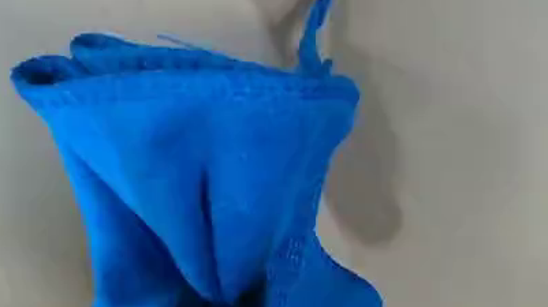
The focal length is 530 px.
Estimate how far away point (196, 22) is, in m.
0.221
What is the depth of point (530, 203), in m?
0.232
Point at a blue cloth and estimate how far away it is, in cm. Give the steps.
Location: (196, 152)
Edge pixels: (60, 150), (349, 128)
Apparent span = sqrt((349 - 60)^2 + (150 - 128)^2) = 290 px
Physical span ≈ 7.4 cm
Depth = focal length * physical span / apparent span = 530 * 7.4 / 290 = 13.5 cm
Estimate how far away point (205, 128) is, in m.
0.128
